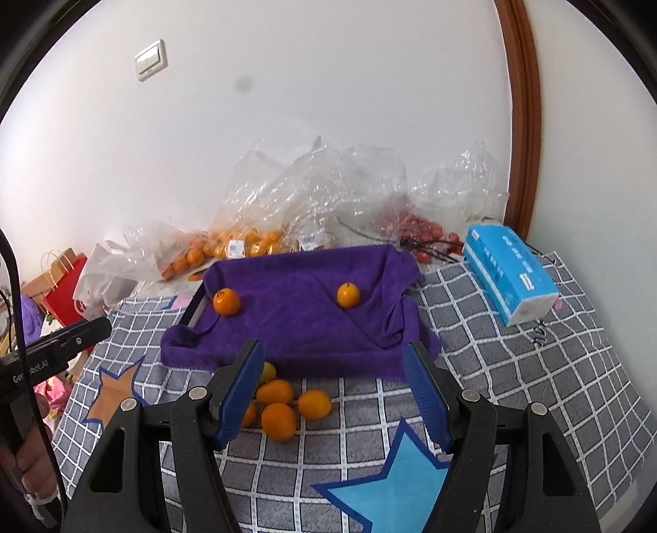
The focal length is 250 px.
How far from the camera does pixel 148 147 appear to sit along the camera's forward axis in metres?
0.423

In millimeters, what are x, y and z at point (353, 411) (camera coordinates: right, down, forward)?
(21, 137, 237)

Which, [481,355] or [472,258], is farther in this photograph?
[472,258]

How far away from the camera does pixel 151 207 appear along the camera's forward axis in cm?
52.2

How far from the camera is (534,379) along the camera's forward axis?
0.203 metres

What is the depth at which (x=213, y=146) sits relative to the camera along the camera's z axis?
0.445 meters

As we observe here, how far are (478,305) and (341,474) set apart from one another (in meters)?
0.262

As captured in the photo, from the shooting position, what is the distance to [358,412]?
0.767ft

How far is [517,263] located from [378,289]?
0.203 m

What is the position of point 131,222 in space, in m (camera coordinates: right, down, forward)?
(-0.582, -0.164, 0.544)

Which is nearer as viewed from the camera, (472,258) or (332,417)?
(332,417)

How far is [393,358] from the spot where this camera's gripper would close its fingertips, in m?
0.139

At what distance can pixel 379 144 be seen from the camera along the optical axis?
448 mm

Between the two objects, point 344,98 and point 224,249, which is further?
point 224,249

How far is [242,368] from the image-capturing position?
0.288 feet

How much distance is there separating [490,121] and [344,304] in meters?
0.501

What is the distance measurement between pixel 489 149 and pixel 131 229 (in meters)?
0.760

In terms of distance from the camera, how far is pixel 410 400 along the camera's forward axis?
0.230 m

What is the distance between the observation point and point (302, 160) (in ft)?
1.472

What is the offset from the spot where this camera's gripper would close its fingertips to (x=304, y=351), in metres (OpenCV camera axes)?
(-0.037, 0.053, 0.173)

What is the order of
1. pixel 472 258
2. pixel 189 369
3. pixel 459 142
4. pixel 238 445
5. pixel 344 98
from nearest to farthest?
pixel 238 445
pixel 189 369
pixel 472 258
pixel 344 98
pixel 459 142

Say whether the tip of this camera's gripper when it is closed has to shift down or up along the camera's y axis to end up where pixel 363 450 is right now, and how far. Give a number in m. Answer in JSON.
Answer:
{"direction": "down", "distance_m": 0.128}

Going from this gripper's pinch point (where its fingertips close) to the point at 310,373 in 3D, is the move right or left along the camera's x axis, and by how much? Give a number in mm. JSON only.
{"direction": "left", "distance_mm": 27}

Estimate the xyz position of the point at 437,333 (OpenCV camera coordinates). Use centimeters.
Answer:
(13.1, 6.8, 29.5)

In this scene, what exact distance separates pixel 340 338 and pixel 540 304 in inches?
10.55

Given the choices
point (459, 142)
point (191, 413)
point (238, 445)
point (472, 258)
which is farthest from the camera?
point (459, 142)

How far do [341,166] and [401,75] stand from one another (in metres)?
0.260
